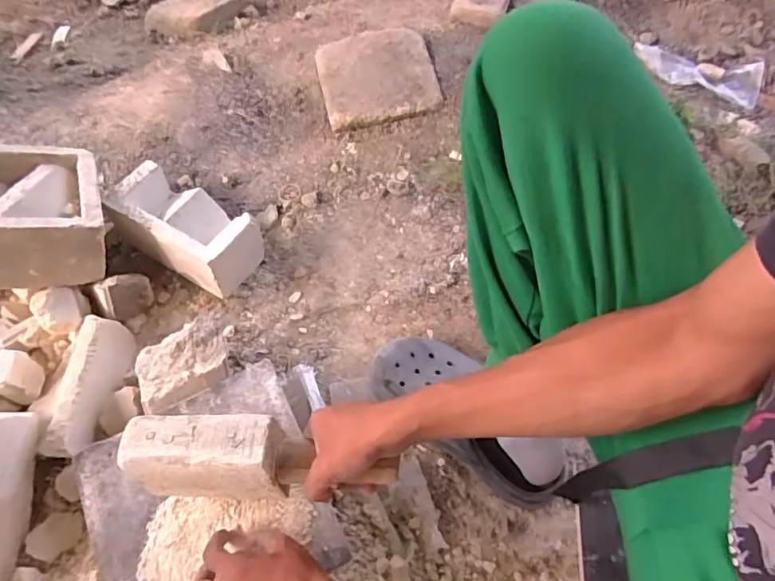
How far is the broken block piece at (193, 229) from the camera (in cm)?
78.5
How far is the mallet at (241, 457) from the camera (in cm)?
49.4
